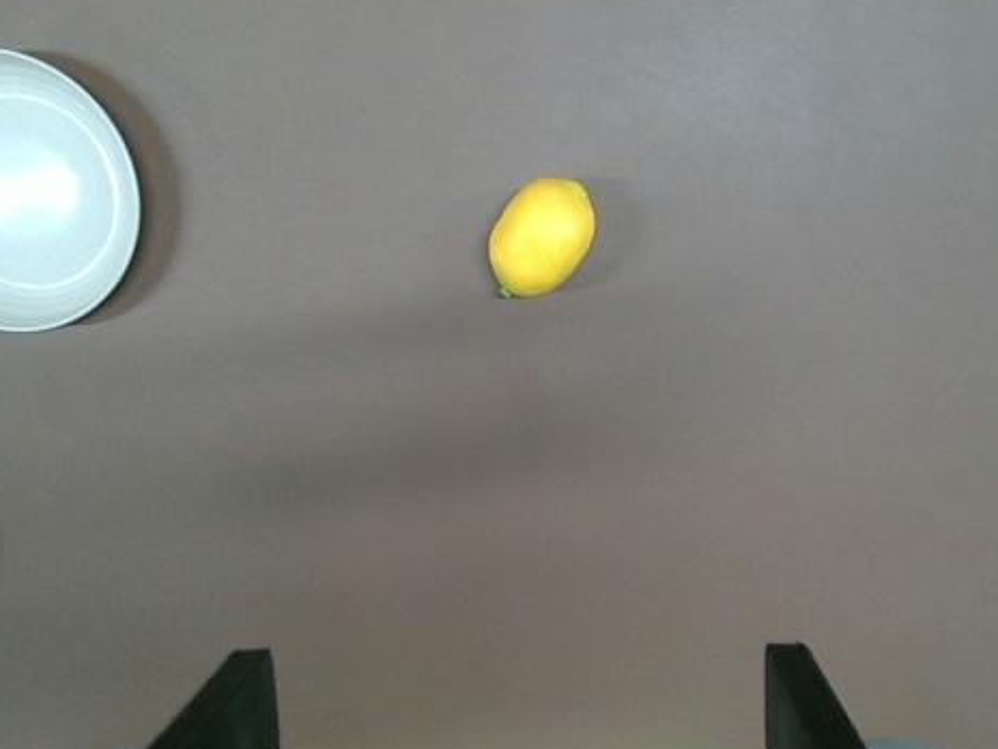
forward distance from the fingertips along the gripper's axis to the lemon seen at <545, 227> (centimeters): 39.7
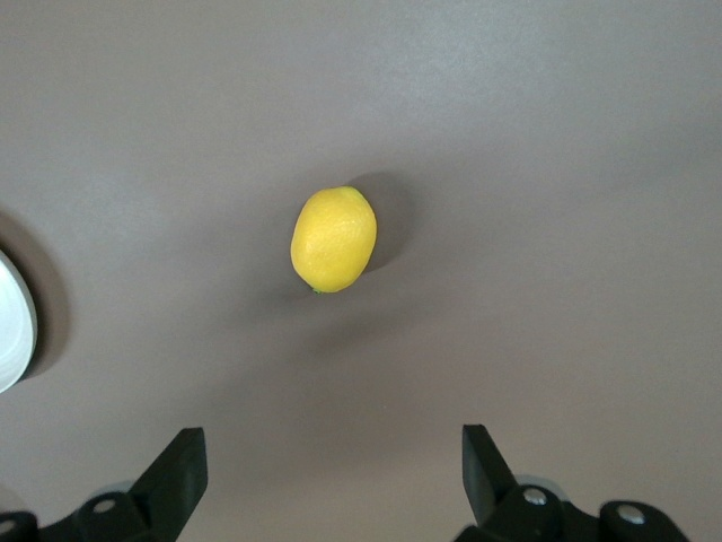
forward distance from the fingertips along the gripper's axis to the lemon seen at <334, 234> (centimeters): 16.2
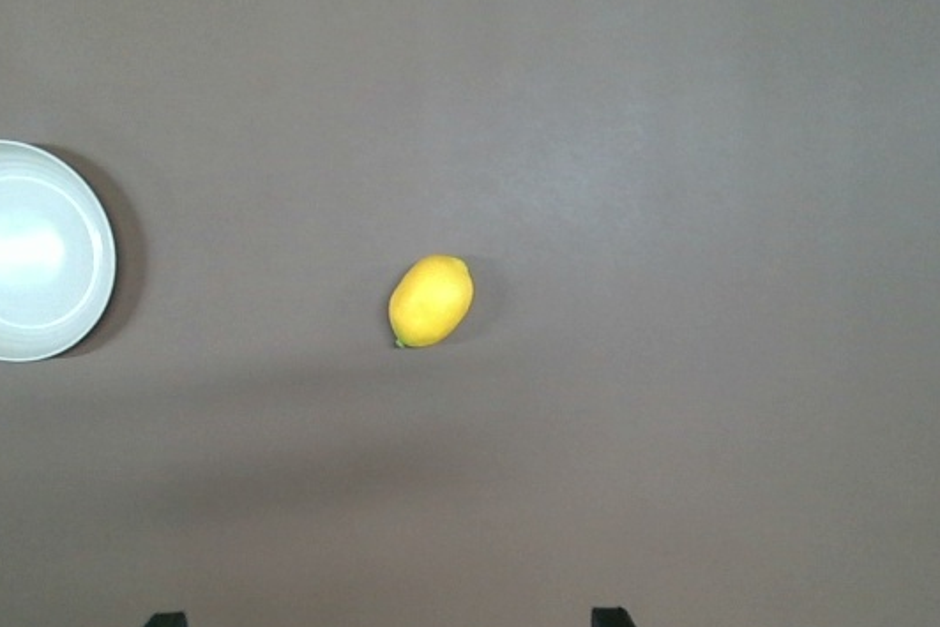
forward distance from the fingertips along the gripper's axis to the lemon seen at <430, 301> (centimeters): 42.3
